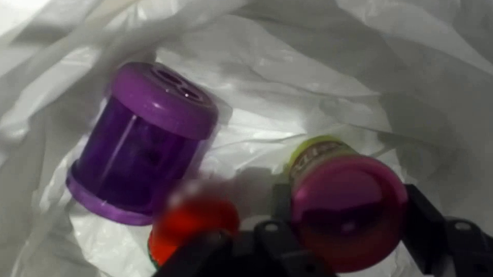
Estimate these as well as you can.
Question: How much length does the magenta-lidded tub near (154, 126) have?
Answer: approx. 2.7 in

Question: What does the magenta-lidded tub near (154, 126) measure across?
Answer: approx. 1.6 in

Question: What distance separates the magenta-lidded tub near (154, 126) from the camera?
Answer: approx. 5.9 in

